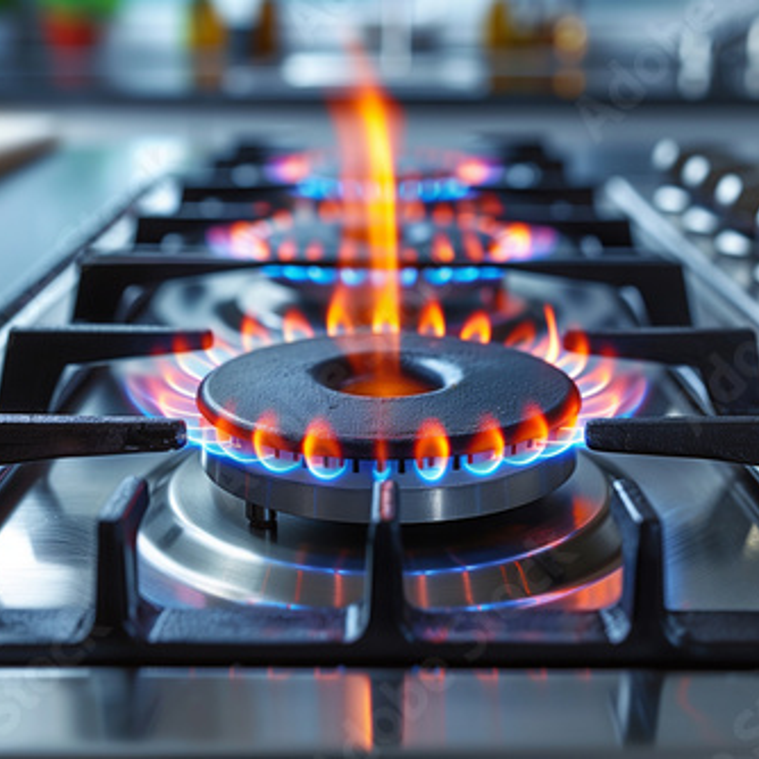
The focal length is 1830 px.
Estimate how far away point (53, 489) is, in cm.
52.6
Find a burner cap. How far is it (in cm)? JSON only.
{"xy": [389, 426], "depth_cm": 47.5}
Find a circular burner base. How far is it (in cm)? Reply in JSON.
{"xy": [335, 551], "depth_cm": 48.1}
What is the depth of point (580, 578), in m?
0.469
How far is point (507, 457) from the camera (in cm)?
48.3
